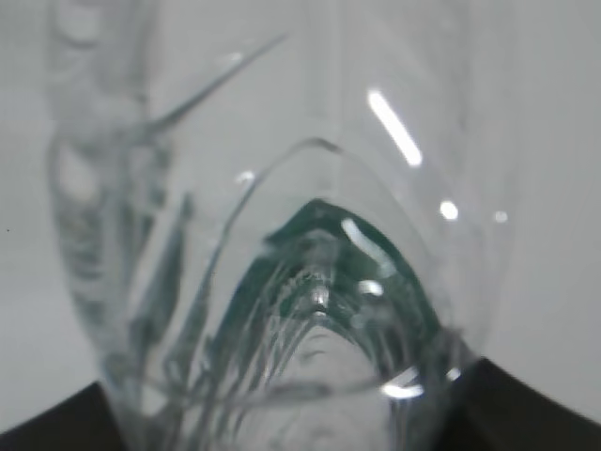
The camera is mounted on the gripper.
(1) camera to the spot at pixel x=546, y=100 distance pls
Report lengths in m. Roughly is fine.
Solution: 0.35 meters or so.
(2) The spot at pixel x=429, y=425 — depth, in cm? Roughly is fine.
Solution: 8 centimeters or so.
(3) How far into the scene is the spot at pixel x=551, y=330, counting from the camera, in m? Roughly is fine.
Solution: I'd estimate 0.36 meters.
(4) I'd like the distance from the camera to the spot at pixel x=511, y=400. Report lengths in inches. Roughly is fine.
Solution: Around 3 inches.
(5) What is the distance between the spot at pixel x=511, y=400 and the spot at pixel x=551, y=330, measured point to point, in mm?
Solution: That's roughly 342 millimeters.
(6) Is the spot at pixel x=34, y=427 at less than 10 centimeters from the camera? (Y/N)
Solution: Y
